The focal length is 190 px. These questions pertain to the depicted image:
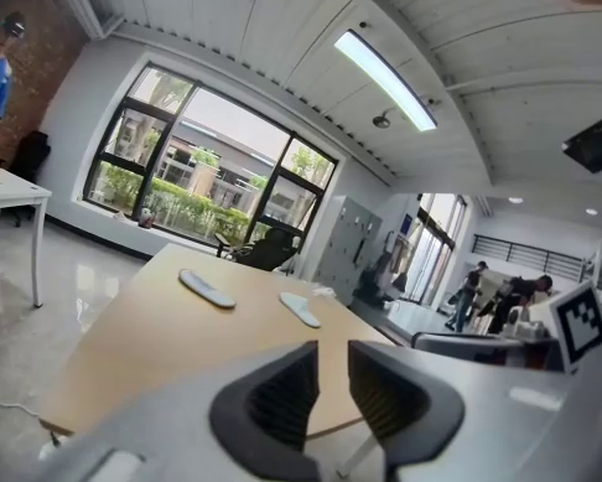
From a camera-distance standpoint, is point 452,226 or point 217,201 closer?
point 217,201

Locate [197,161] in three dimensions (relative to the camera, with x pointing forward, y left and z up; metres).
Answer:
(2.424, 1.484, 1.124)

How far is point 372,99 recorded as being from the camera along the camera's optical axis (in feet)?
5.762

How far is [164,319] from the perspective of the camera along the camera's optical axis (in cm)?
37.8

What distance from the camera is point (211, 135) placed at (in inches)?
94.58

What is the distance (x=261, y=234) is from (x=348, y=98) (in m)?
2.273

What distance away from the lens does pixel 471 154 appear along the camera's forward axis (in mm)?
1627

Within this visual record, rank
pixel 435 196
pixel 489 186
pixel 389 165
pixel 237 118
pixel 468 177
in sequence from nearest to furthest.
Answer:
pixel 489 186 → pixel 468 177 → pixel 237 118 → pixel 389 165 → pixel 435 196

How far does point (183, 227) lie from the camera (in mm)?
2535

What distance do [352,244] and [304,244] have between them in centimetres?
82.2

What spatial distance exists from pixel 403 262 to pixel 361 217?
163.5cm

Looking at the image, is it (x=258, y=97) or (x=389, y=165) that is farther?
(x=389, y=165)

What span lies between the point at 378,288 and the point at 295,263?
1.644 m

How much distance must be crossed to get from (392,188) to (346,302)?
7.691 feet

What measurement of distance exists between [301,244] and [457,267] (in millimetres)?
5737

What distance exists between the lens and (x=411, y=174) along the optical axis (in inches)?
112.33

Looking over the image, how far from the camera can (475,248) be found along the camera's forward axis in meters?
5.082

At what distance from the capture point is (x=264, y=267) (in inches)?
68.89

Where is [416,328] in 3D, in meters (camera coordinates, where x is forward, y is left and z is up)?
(2.603, -1.946, -1.509)

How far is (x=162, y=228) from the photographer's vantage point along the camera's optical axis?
95.04 inches

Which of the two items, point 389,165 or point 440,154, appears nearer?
point 440,154

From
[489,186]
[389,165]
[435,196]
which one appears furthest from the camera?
[435,196]

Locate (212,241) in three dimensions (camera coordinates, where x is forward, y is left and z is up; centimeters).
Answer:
(273.7, 134.6, 0.7)
